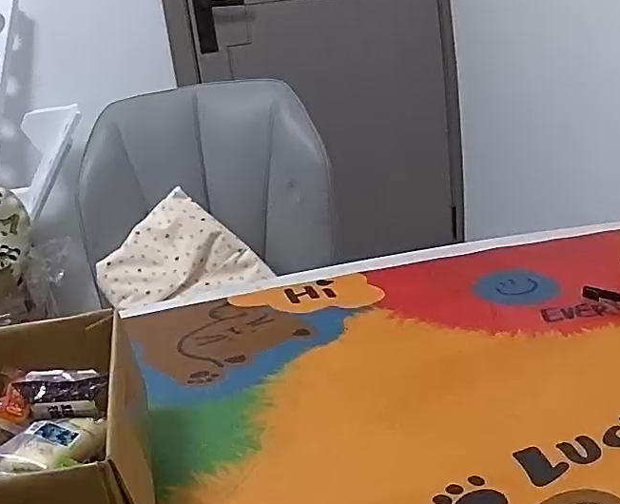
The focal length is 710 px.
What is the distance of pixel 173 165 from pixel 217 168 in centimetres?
8.4

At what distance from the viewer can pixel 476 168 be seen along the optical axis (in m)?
2.282

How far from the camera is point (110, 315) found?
1.774ft

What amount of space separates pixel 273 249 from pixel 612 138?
2.629ft

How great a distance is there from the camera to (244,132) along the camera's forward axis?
1.346 metres

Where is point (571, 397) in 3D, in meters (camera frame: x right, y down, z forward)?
(0.216, 0.111, 0.549)

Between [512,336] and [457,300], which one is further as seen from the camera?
[457,300]

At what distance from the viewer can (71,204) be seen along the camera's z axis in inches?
83.40

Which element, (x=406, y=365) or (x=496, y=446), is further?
(x=406, y=365)

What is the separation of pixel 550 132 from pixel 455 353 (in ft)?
4.276

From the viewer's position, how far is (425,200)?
96.19 inches

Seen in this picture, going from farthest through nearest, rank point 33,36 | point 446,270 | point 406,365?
point 33,36 → point 446,270 → point 406,365

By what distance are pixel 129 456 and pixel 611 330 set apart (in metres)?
0.469

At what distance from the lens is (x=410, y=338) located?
669 mm

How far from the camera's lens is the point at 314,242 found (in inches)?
50.87

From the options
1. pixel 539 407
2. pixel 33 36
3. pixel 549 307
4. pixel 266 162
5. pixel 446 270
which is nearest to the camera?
pixel 539 407

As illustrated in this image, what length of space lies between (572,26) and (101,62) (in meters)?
1.345

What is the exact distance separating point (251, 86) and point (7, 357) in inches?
37.28

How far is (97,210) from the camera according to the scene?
1.276m

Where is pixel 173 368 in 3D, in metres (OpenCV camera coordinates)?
(-0.128, 0.108, 0.653)

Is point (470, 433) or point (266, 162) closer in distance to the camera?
point (470, 433)

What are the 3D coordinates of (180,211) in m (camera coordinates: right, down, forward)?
(-0.239, -0.077, 1.310)

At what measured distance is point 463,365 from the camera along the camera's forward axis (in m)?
0.610
